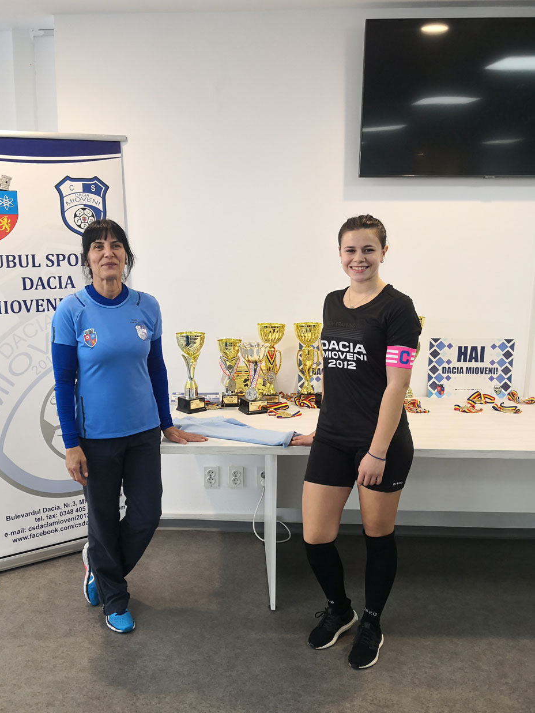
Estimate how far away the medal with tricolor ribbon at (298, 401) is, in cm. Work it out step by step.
Edges: (281, 397), (315, 398)
Physical size ~ 17.4 cm
Size in pixels = sqrt((315 - 281)**2 + (398 - 397)**2) = 34 px
Focal length ~ 590 px
Depth = focal length * physical size / size in pixels = 590 * 17.4 / 34 = 301.9 cm
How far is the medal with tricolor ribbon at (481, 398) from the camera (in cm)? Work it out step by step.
Edges: (470, 395), (494, 403)
Physical size ~ 13.0 cm
Size in pixels = sqrt((494 - 470)**2 + (403 - 395)**2) = 25 px
Depth = focal length * physical size / size in pixels = 590 * 13.0 / 25 = 306.8 cm
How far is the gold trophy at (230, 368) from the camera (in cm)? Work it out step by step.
Edges: (229, 338), (229, 406)
Physical size ~ 34.4 cm
Size in pixels = 406 - 338 = 68 px
Depth = focal length * physical size / size in pixels = 590 * 34.4 / 68 = 298.5 cm
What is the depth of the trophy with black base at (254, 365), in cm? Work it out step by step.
Edges: (252, 342), (251, 414)
Physical size ~ 36.2 cm
Size in pixels = sqrt((252 - 251)**2 + (414 - 342)**2) = 72 px
Depth = focal length * physical size / size in pixels = 590 * 36.2 / 72 = 296.6 cm
